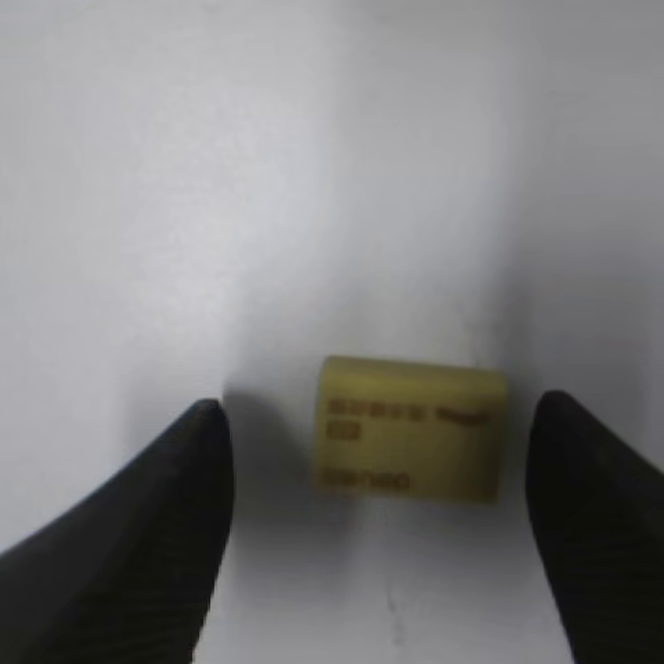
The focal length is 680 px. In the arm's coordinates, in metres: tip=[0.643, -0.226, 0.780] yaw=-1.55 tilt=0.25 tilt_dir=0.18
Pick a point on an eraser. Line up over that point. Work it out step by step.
Eraser: pixel (404, 429)
Spot straight below the gripper: (383, 448)
Gap right in the picture ≈ 0.004 m
Gap up in the picture ≈ 0.008 m
Picture right, in the arm's axes = (cos(yaw), sin(yaw)) = (cos(-1.55), sin(-1.55)) = (0.021, -1.000)
Picture up, in the arm's axes = (-sin(yaw), cos(yaw)) = (1.000, 0.021)
Move = gap right × picture right + gap up × picture up = 0.004 × (0.021, -1.000) + 0.008 × (1.000, 0.021) = (0.008, -0.004) m
New position = tip + move = (0.643, -0.226) + (0.008, -0.004) = (0.651, -0.230) m
Distance to move = √(0.008² + (-0.004)²) = 0.009 m
Already lined up (within 0.02 m)? 0.009 < 0.02, so yes
